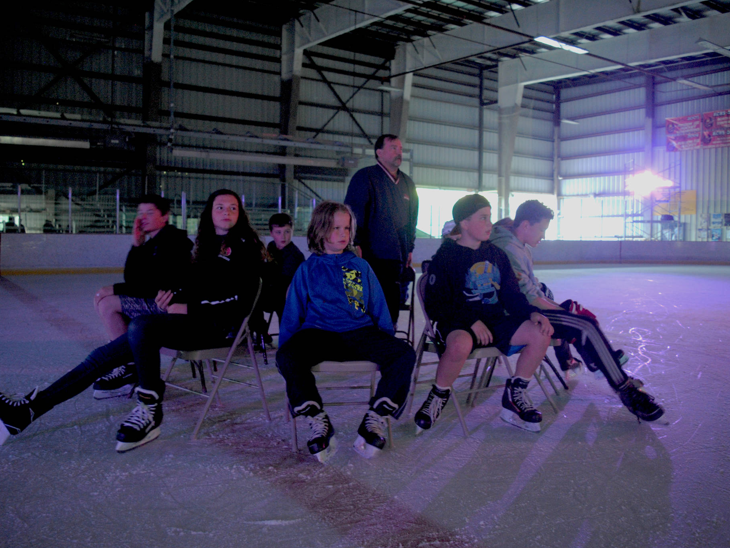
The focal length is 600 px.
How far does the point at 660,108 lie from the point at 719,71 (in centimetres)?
225

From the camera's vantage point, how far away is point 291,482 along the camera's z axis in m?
2.14

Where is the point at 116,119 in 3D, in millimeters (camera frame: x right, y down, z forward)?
(-7045, -4384, 16733)

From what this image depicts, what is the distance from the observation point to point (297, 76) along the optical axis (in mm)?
18164

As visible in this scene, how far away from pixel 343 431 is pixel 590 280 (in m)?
9.96

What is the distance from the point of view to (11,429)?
243 centimetres

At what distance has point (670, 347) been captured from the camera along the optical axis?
15.6 ft

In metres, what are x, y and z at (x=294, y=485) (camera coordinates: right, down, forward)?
(-0.25, 0.75, 2.11)

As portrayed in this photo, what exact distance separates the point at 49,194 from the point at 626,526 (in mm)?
15096

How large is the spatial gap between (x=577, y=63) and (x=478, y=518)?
20195 mm

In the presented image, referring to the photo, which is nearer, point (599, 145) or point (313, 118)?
point (313, 118)

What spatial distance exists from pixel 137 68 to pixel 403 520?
1790 centimetres

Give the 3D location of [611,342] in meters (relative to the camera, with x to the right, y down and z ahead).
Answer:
(2.05, 0.57, 5.00)

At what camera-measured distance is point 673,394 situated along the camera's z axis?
11.1ft

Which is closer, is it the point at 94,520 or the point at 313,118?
the point at 94,520

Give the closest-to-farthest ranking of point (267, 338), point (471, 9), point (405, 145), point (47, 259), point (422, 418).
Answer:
point (422, 418)
point (267, 338)
point (47, 259)
point (471, 9)
point (405, 145)

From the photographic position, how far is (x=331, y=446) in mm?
2398

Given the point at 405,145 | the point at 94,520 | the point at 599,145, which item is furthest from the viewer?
the point at 599,145

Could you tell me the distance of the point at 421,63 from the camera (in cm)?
1931

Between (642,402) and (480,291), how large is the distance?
2.97 ft

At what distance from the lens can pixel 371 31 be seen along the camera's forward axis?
18929mm

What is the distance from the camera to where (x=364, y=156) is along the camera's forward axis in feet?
65.5

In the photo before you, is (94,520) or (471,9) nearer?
(94,520)
